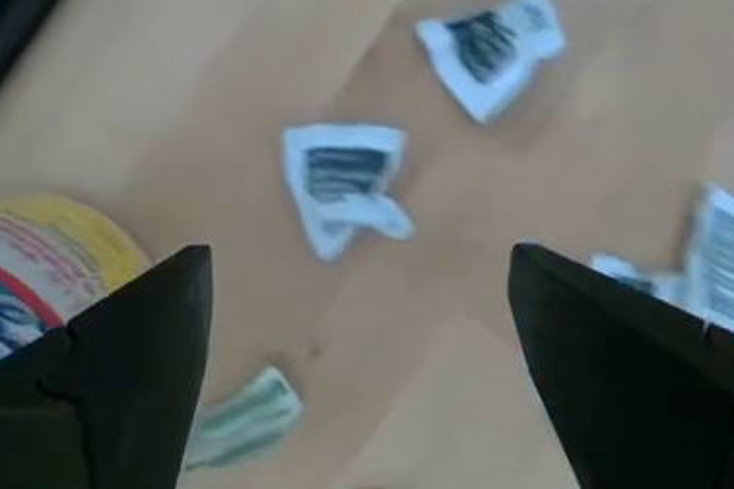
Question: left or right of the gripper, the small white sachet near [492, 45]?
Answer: right

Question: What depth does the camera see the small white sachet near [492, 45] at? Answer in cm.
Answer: approximately 24.3 centimeters

